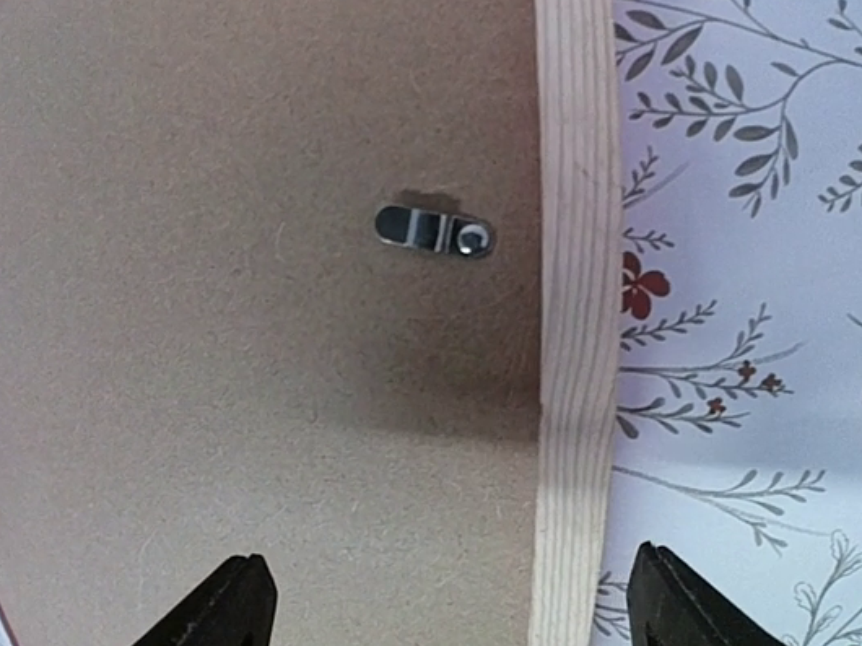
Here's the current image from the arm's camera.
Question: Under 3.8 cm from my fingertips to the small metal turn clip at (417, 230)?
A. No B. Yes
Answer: A

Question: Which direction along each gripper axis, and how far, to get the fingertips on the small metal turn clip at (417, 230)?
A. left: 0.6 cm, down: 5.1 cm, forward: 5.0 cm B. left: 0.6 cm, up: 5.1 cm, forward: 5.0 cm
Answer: B

